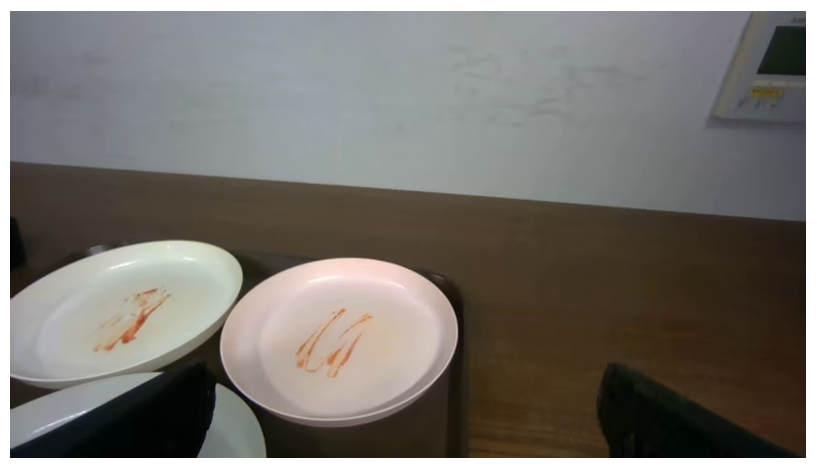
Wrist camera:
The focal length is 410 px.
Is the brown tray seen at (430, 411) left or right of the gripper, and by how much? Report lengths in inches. right: 0.7 in
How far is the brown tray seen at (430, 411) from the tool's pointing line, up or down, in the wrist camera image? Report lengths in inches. down: 6.2 in
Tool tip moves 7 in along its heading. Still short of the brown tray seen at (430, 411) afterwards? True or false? false
